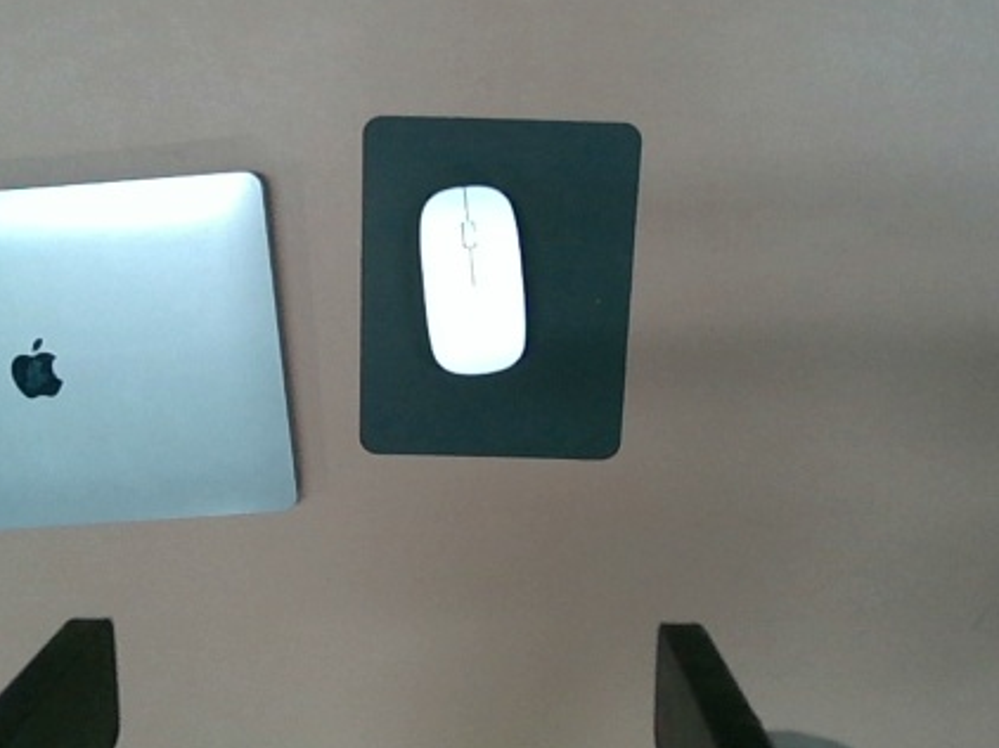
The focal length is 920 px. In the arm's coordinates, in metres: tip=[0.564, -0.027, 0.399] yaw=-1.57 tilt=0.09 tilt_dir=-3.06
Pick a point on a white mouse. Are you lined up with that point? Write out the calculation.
White mouse: pixel (469, 235)
Spot straight below the gripper: (421, 309)
Offset right in the image ~ 0.030 m
Offset up in the image ~ 0.047 m
Image right, in the arm's axes = (cos(yaw), sin(yaw)) = (cos(-1.57), sin(-1.57)) = (0.001, -1.000)
Image up, in the arm's axes = (-sin(yaw), cos(yaw)) = (1.000, 0.001)
Move = offset right * image right + offset up * image up = 0.030 * (0.001, -1.000) + 0.047 * (1.000, 0.001) = (0.047, -0.030) m
New position = tip + move = (0.564, -0.027) + (0.047, -0.030) = (0.611, -0.057) m
Length of the move = sqrt(0.047**2 + (-0.030)**2) = 0.056 m
Lined up (within 0.02 m)? 0.056 >= 0.02, so no
